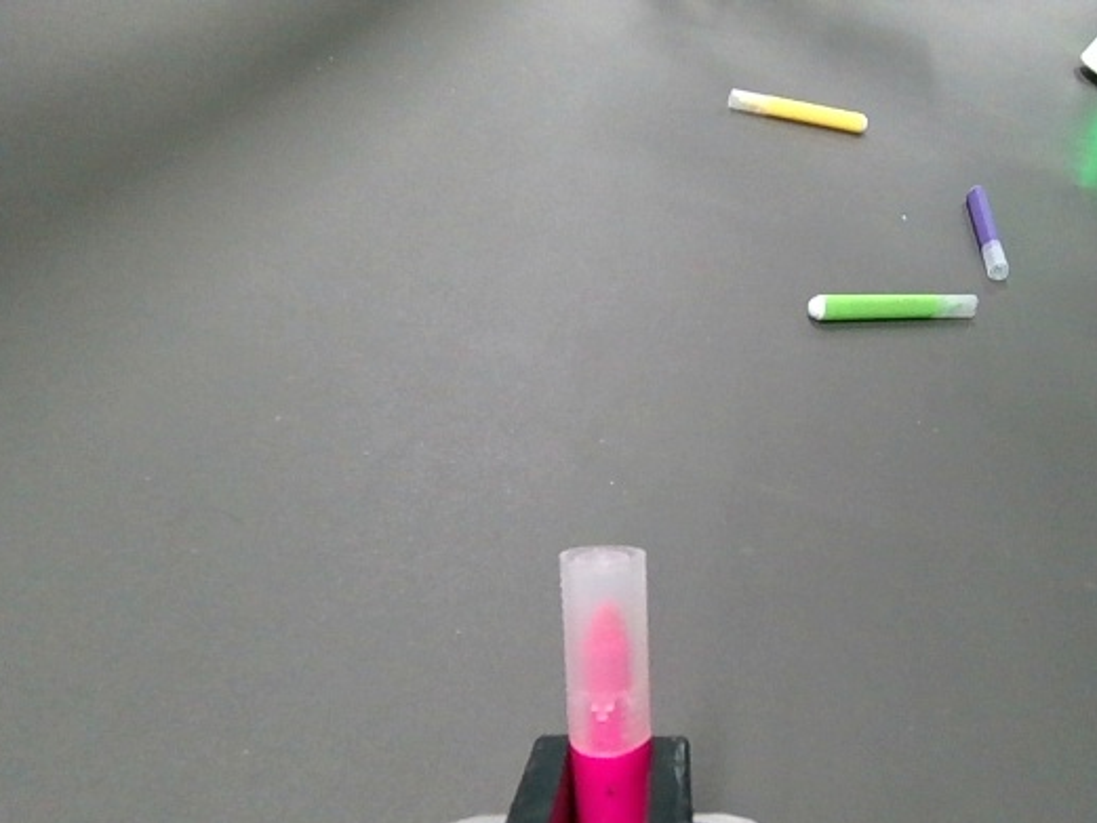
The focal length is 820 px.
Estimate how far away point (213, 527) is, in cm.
33.0
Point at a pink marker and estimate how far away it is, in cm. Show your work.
Location: (601, 577)
Opposite edges: (573, 779), (646, 777)
Apparent size = √((646 − 573)² + (779 − 777)²) = 73 px
Physical size ≈ 1.3 cm
Depth = focal length × physical size ÷ apparent size = 820 × 1.3 ÷ 73 = 14.6 cm
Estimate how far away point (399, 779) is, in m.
0.28
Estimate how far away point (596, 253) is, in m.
0.52
